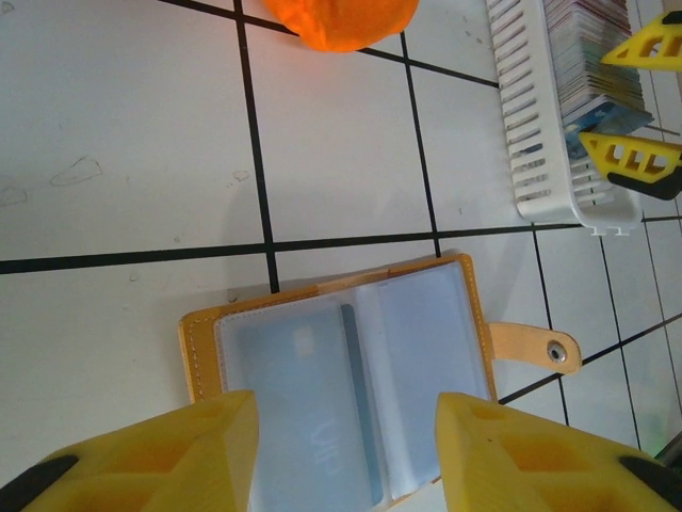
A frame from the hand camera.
The distance from the gripper fingertips to the wallet at (341, 384) is what, in centimeters? Answer: 8.0 cm.
